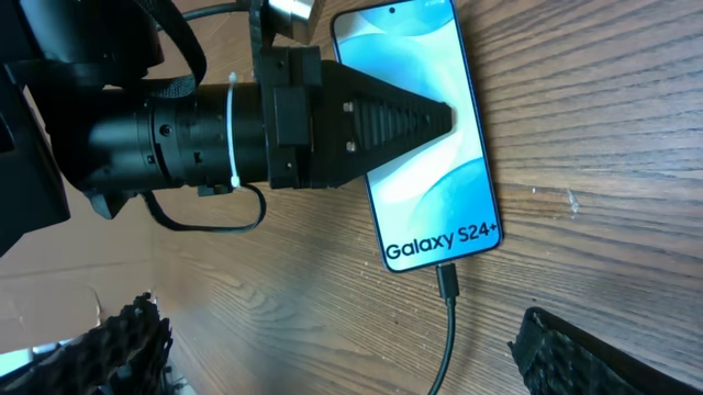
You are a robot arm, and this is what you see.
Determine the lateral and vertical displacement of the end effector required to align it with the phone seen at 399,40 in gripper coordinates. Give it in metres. 0.029 metres right / 0.068 metres up.
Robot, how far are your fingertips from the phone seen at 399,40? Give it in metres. 0.171 metres.
